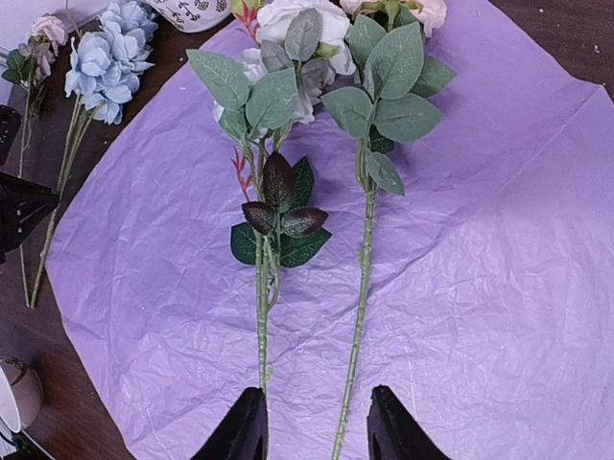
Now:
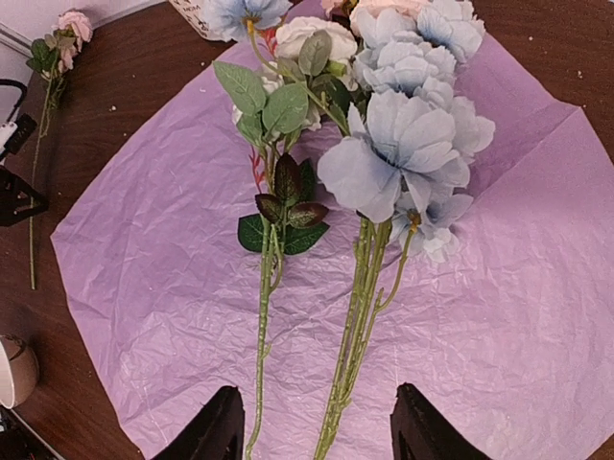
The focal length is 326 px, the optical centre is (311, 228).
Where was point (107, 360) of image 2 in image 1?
[107, 382]
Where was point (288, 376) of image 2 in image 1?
[295, 396]
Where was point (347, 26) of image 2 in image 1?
[337, 3]
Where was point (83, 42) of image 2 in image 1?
[59, 46]
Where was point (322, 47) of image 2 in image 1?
[312, 27]
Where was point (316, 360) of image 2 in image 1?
[324, 379]
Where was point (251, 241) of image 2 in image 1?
[246, 253]
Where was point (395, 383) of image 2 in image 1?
[411, 400]
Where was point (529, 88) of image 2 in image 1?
[544, 65]
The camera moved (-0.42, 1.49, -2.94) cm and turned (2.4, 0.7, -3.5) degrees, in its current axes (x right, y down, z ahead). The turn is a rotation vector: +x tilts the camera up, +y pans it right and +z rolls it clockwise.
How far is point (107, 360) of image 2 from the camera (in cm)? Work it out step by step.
Match in image 1: (107, 382)
Lens distortion: too large to triangulate
Estimated depth ≈ 29.6 cm
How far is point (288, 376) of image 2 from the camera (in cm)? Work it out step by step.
Match in image 1: (295, 396)
Lens distortion: too large to triangulate
Estimated depth ≈ 24.7 cm
